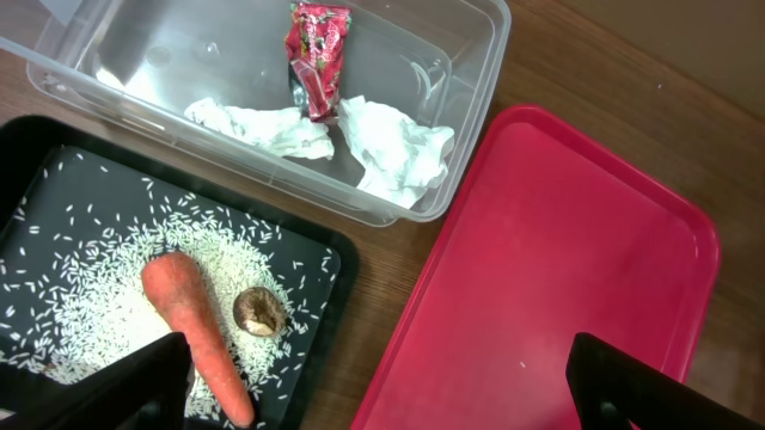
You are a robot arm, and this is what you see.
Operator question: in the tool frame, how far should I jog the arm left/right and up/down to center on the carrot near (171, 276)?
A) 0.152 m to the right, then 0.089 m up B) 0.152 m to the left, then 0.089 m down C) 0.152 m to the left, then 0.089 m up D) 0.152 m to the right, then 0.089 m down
B
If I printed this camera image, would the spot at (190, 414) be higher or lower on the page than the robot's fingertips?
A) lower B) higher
A
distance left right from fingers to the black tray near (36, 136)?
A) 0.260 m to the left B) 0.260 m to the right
A
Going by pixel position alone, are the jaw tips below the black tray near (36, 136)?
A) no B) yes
B
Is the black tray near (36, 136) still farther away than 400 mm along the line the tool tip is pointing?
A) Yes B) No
B
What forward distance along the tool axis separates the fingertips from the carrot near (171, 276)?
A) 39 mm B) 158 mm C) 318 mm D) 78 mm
B
